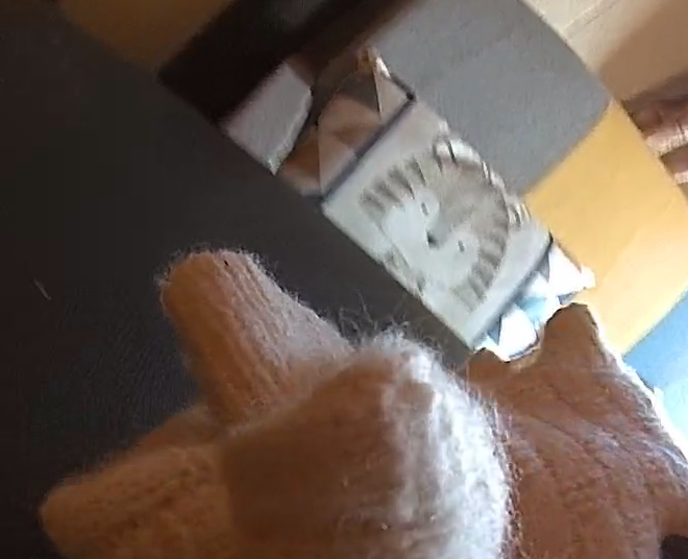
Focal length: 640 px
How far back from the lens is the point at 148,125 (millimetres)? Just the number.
457

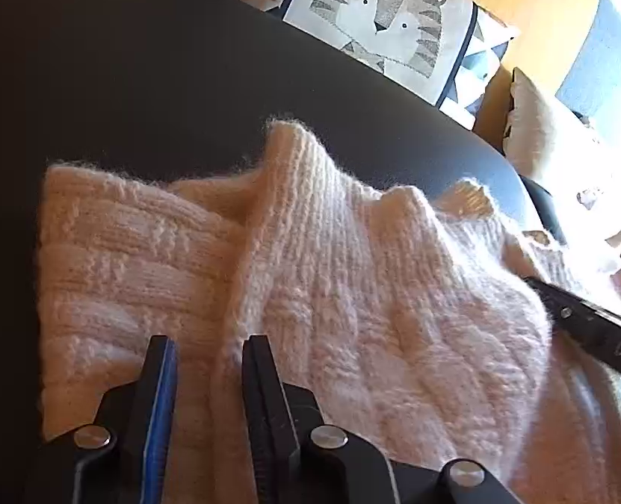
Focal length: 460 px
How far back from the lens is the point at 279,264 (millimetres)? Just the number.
150

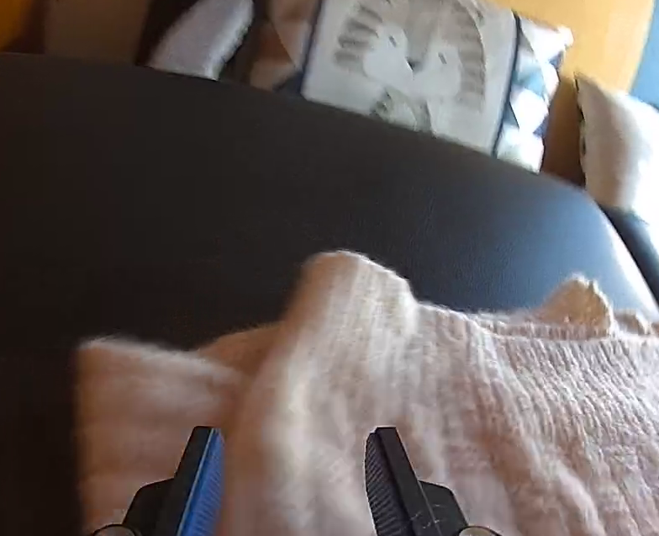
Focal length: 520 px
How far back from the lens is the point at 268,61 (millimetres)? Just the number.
772

